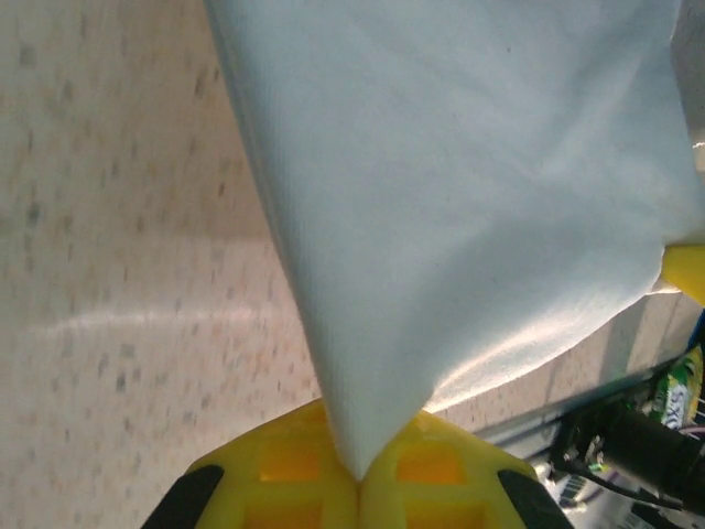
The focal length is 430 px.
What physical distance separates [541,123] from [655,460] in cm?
35.6

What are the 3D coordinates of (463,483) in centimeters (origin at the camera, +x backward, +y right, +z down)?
(-6.0, 1.6, 3.1)

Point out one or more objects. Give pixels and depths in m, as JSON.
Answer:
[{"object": "white cloth", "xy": [463, 198], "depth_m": 0.145}]

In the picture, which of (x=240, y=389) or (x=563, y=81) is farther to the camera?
(x=563, y=81)

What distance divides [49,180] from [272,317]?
0.078m

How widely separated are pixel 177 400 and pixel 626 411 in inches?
17.02

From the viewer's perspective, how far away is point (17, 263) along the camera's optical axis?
0.102 metres

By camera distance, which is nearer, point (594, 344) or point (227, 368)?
point (227, 368)

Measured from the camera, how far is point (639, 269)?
0.202m

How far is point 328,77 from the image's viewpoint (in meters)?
0.116

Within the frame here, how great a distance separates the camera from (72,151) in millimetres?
101

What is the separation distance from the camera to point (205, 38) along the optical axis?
4.37 inches

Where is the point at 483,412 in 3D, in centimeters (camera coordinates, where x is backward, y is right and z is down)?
(-27.3, 8.3, 9.5)

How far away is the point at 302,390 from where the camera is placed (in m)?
0.171

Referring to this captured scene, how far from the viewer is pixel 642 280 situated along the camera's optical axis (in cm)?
20.4

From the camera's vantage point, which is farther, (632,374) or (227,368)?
(632,374)

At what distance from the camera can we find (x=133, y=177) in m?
0.111

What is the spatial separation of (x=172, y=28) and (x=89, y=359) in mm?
91
